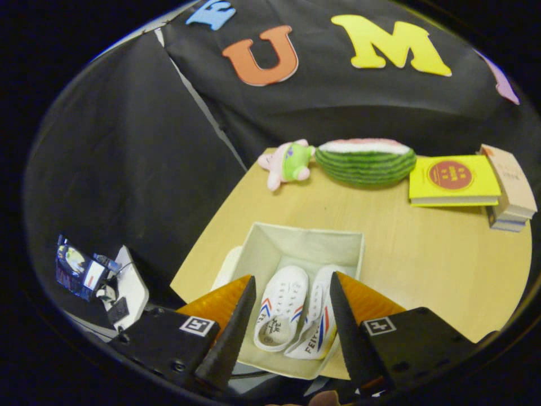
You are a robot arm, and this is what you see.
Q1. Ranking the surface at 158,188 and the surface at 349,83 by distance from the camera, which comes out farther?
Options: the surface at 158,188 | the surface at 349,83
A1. the surface at 158,188

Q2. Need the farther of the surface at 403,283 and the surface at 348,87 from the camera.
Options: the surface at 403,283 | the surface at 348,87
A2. the surface at 348,87

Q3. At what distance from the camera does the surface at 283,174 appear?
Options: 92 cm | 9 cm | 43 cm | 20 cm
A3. 43 cm

